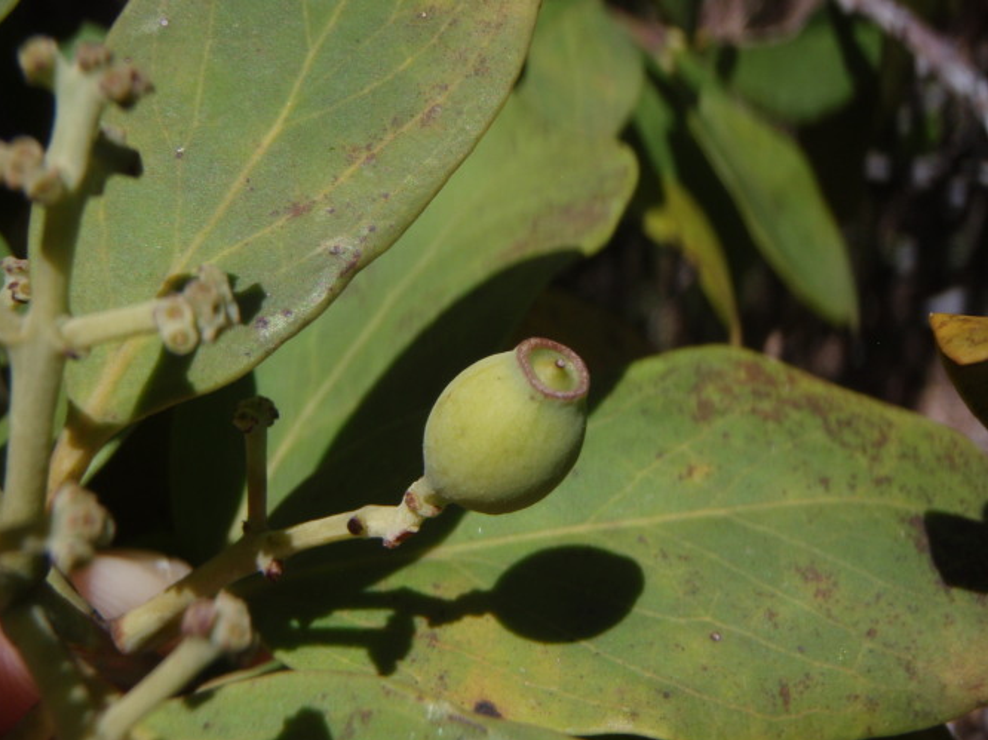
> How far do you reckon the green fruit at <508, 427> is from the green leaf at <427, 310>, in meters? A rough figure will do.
It's about 0.03 m.
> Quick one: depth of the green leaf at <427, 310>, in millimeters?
Around 119 mm.
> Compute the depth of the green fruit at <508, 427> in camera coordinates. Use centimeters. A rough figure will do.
Roughly 9 cm from the viewpoint.
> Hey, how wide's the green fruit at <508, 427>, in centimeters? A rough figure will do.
Somewhere near 1 cm.
